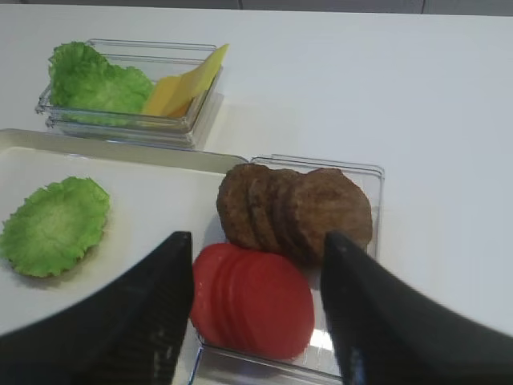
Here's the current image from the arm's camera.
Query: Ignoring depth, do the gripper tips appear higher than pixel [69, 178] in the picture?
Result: No
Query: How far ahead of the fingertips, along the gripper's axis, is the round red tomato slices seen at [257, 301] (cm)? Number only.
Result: 15
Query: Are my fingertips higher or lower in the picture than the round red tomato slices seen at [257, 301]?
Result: Higher
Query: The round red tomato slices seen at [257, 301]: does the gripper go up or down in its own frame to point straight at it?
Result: down
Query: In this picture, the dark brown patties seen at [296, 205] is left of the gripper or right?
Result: right
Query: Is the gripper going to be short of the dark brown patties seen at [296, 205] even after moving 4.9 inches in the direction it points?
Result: Yes
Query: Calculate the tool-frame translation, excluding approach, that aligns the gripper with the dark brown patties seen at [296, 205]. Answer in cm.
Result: 3 right; 8 down
